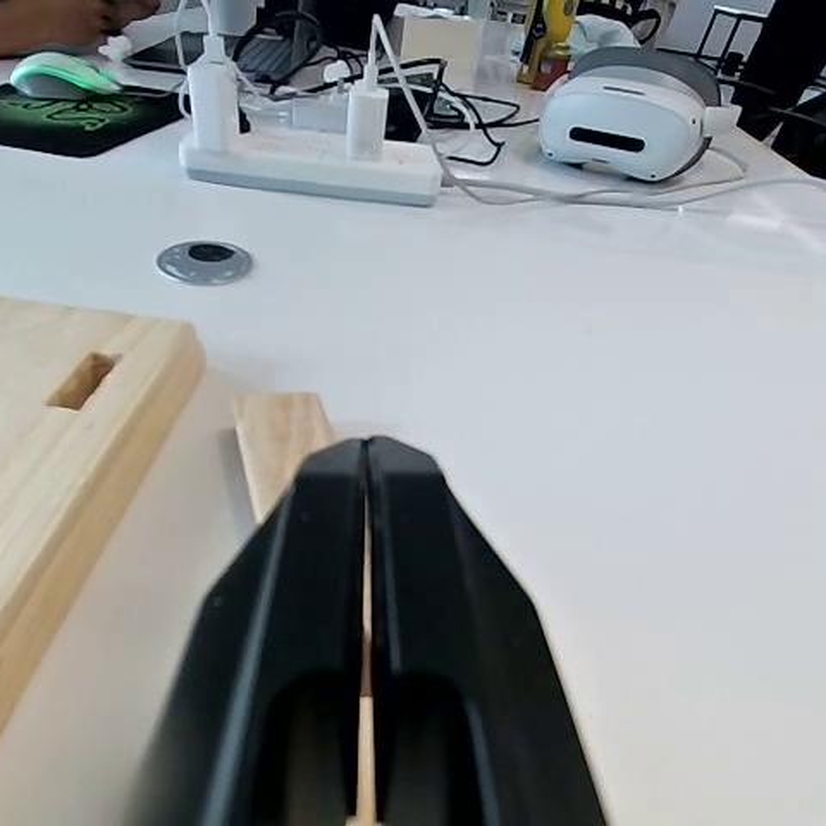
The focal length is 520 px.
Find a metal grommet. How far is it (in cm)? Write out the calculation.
Position in the image: (193, 262)
Edges: (157, 263), (252, 263)
Apparent span = 252 − 157 = 95 px
Physical span ≈ 5.7 cm
Distance = focal length × physical span ÷ apparent span = 520 × 5.7 ÷ 95 = 31.2 cm
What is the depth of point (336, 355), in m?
0.271
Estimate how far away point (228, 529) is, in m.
0.185
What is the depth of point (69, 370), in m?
0.203
